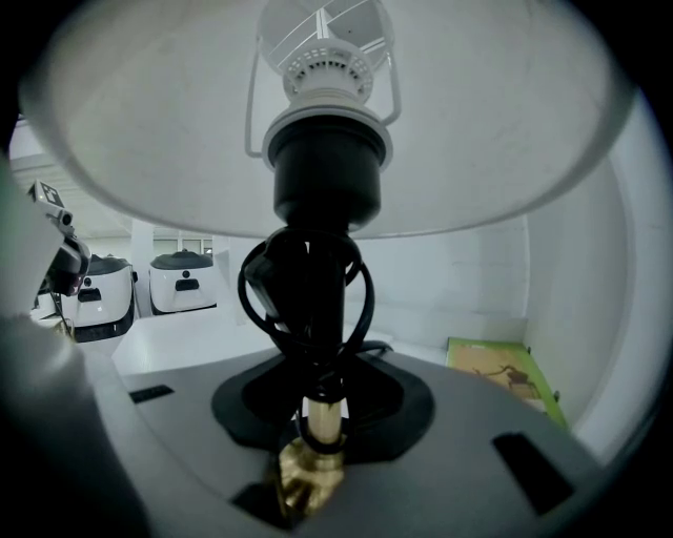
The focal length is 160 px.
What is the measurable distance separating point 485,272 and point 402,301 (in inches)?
7.57

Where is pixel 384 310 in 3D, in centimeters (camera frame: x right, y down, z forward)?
(11.8, 10.8, 37.8)

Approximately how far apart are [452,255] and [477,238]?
0.07m

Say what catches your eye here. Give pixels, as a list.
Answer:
- black socket (327, 173)
- brass stem (318, 415)

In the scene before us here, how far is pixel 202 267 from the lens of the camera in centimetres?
93.8

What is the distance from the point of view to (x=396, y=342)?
336 mm

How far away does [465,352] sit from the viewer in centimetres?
21.6

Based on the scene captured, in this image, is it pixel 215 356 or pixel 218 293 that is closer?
pixel 215 356

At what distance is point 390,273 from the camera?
37.8 cm

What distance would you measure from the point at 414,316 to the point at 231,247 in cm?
53.7

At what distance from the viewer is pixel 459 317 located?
10.74 inches

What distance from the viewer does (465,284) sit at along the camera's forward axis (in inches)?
10.86

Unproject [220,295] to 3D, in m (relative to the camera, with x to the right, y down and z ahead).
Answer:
(-0.524, 0.130, 0.617)

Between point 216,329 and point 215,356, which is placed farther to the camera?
point 216,329

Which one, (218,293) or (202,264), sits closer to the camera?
(218,293)

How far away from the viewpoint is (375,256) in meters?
0.40

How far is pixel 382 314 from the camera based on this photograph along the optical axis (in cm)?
38.0

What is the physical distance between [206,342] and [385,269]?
1.635 feet
